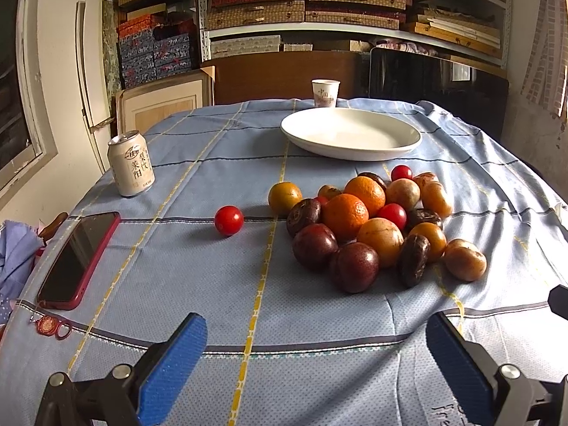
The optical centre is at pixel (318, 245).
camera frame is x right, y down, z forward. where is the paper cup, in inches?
(1.0, -15.0, 23.6)
